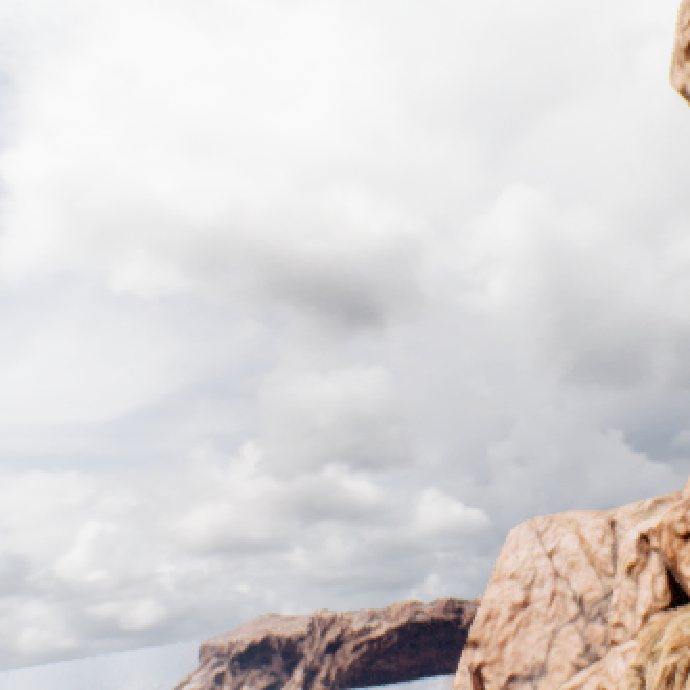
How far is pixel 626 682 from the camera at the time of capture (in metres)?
61.5

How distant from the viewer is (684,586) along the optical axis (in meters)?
73.7

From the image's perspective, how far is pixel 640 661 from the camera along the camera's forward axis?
6262cm

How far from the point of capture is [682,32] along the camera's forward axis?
9.86 m

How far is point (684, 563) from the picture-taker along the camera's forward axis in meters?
73.8
